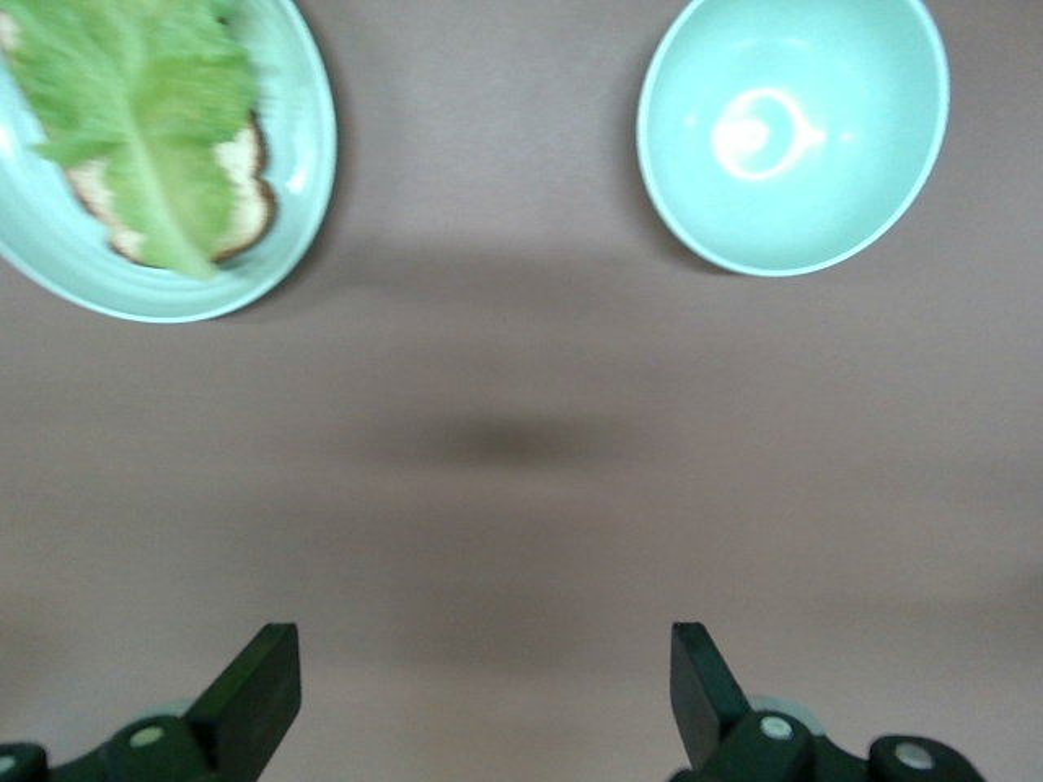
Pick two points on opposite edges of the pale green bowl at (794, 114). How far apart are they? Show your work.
True size ≈ 13.5 cm
Edge pixels: (638, 138), (942, 138)
Apparent size = 942 − 638 = 304 px
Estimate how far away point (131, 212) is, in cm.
30.5
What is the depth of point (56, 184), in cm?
32.8
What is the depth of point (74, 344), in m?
0.366
